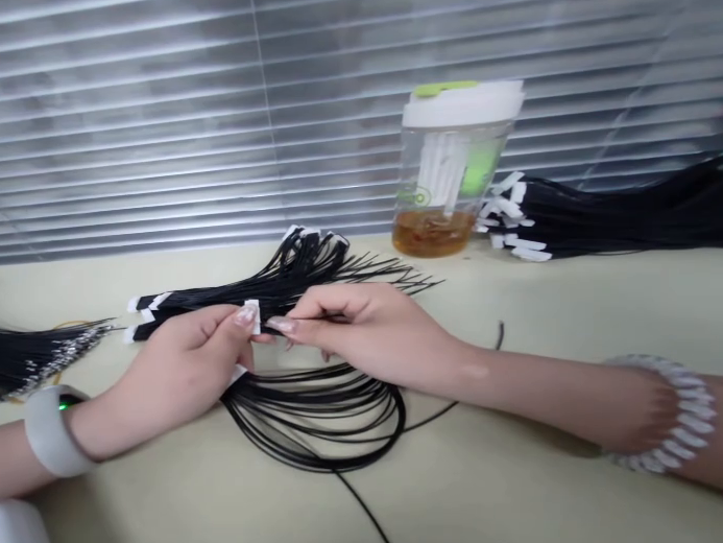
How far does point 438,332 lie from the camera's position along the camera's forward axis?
19.3 centimetres

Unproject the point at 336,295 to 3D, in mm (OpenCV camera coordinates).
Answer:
(-15, 19, 199)

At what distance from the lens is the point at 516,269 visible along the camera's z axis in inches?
14.43

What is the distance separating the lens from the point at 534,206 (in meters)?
0.387

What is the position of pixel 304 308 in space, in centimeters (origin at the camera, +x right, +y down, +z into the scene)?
(-3.4, 3.0, 20.3)

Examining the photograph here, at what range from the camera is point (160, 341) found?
160mm

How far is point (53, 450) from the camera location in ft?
0.373

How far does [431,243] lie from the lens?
0.399 metres

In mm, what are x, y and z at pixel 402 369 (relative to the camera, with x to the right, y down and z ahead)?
(20, 67, 179)

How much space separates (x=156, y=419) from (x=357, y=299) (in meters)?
0.135

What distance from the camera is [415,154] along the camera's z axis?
348 millimetres

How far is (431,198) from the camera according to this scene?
1.173 feet

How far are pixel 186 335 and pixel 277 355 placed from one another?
0.085 metres

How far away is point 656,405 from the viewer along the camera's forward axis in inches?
6.44
